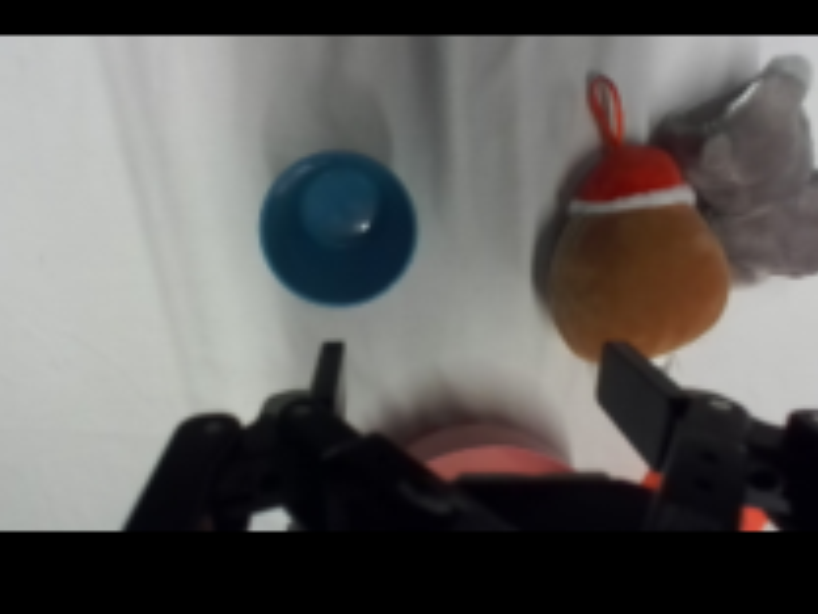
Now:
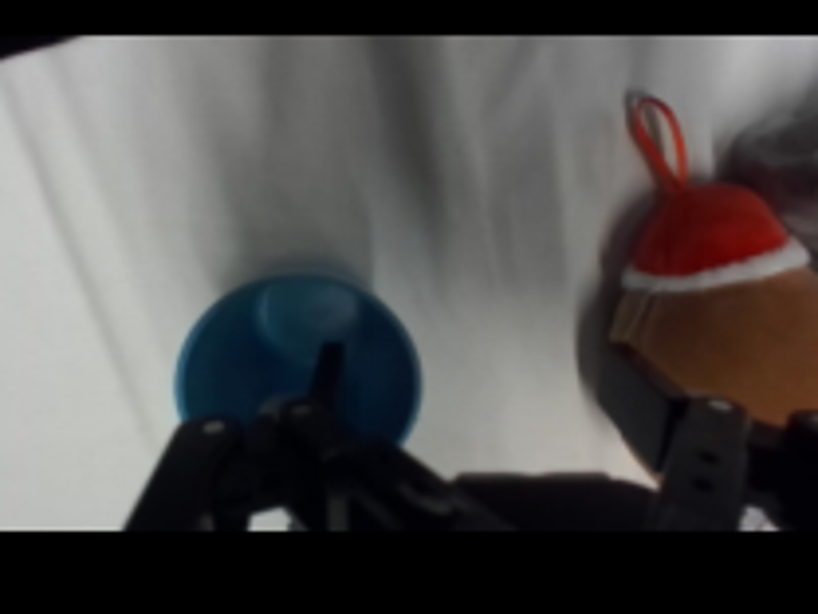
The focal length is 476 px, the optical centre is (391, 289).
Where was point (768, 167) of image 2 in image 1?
[677, 135]
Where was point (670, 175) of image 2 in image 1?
[611, 135]
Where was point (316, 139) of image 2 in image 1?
[360, 80]
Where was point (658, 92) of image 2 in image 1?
[609, 74]
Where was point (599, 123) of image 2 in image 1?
[565, 93]
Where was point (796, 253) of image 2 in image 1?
[684, 193]
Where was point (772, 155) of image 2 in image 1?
[681, 126]
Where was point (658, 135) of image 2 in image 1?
[607, 106]
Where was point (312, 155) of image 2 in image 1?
[356, 92]
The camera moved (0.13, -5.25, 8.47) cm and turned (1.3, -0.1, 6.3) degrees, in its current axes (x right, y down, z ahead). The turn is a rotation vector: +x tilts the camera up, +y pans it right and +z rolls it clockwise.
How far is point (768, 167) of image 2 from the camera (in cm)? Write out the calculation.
In image 1: (677, 135)
Lens distortion: small
With the camera's turn undone = (677, 135) rotated by (-1.3, 0.1, -6.3) degrees = (658, 116)
Shift in x = 658 - 768 = -110 px
Pixels from centre = 658 - 391 = 267 px
Depth = (focal length * move right - pixels from centre * move ahead) / shift = (476 * 0.13 - 267 * 8.47) / (-110) = (61.88 - 2261.49) / (-110) = -2199.61 / (-110) = 20.0 cm
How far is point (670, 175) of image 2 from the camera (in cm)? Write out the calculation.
In image 1: (611, 135)
Lens distortion: small
With the camera's turn undone = (611, 135) rotated by (-1.3, 0.1, -6.3) degrees = (593, 124)
Shift in x = 593 - 670 = -77 px
Pixels from centre = 593 - 391 = 202 px
Depth = (focal length * move right - pixels from centre * move ahead) / shift = (476 * 0.13 - 202 * 8.47) / (-77) = (61.88 - 1710.94) / (-77) = -1649.06 / (-77) = 21.4 cm
